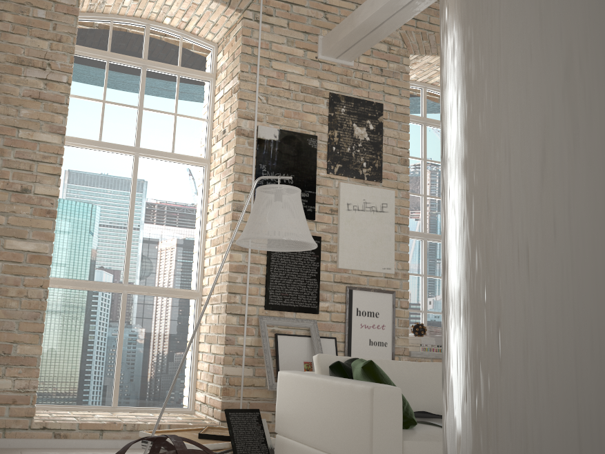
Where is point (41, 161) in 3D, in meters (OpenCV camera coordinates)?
(-1.99, -0.50, 4.48)

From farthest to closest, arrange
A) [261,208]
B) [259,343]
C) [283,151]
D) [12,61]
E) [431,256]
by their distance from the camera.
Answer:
[431,256] → [283,151] → [259,343] → [12,61] → [261,208]

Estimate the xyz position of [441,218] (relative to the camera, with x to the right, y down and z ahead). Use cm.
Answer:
(5, 0, 23)

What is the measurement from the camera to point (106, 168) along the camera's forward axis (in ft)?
17.7

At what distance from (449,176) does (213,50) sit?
20.3 feet

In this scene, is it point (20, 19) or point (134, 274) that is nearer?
point (20, 19)

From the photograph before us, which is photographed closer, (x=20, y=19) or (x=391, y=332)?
(x=20, y=19)

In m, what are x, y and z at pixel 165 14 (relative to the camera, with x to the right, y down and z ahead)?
(-1.28, -2.00, 5.67)

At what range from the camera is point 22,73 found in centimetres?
450

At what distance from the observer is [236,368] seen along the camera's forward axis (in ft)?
16.3

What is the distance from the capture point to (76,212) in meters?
5.21

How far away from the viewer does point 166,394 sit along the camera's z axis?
5.36 m

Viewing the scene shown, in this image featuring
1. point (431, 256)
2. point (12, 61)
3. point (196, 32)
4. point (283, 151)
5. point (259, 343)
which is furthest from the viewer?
point (431, 256)

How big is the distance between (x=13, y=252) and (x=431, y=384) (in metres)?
3.07

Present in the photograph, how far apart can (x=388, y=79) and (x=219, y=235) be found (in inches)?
89.7

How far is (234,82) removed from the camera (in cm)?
550

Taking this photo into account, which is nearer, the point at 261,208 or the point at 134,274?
the point at 261,208

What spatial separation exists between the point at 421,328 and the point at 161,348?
8.05 ft

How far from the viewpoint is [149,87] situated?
5.71m

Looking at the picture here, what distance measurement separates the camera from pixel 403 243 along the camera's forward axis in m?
5.94

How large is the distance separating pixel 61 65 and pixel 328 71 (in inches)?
96.2

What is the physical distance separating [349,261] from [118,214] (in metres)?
2.12

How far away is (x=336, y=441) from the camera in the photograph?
10.9 ft
